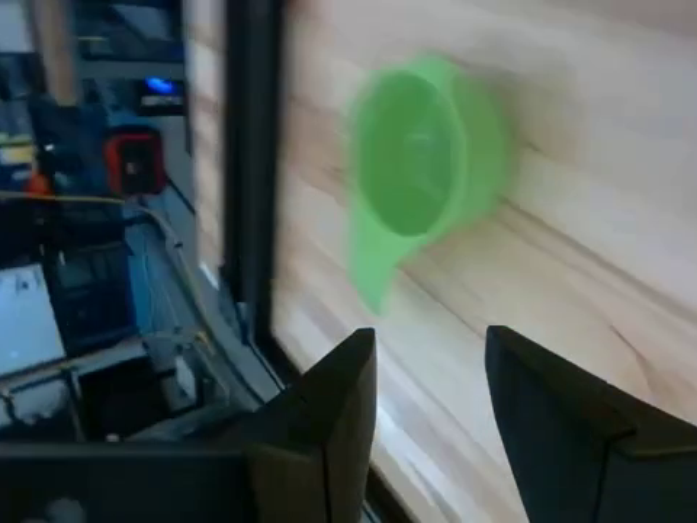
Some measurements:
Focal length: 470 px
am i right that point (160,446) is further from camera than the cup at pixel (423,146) no
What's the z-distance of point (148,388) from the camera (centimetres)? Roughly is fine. The depth is 354 cm.
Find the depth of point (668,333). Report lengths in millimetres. That's 157 mm.
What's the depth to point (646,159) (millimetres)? 152 mm from the camera.
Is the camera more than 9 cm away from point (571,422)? no
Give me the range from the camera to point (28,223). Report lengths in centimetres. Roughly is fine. Roughly 310 cm from the viewpoint.
